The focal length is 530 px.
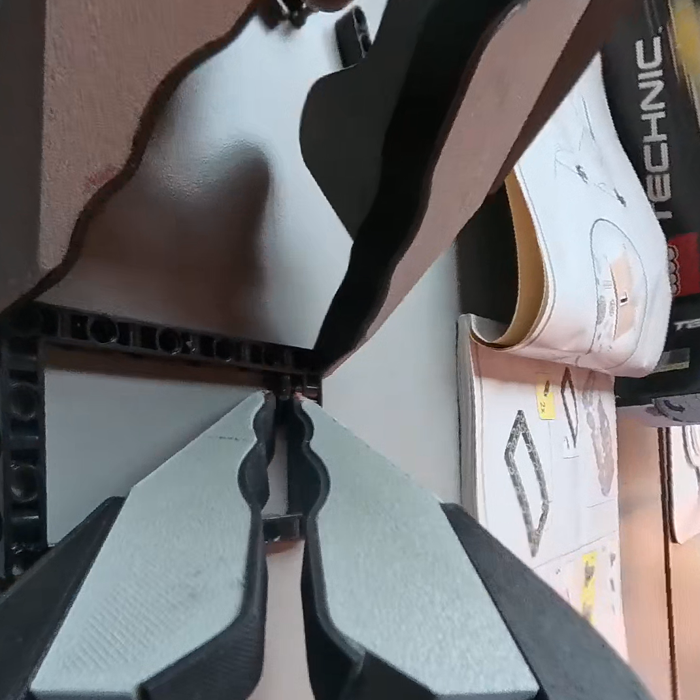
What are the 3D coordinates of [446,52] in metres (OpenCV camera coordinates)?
(0.017, -0.055, 0.118)

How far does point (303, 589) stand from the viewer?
0.081 m

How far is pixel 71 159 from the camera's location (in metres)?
0.080

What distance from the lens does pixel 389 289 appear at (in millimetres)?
142

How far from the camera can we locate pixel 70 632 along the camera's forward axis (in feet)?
0.200

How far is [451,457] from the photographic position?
22.7 centimetres

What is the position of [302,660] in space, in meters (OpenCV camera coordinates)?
(-0.014, 0.095, 0.145)

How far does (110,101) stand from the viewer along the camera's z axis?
0.260 ft

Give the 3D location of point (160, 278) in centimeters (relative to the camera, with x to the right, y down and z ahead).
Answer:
(-4.8, -1.7, 13.3)

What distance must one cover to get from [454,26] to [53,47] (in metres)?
0.075

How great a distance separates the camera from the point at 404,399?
0.672 ft

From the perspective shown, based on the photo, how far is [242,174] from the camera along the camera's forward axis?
15.9 cm

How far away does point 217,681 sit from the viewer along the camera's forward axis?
60mm
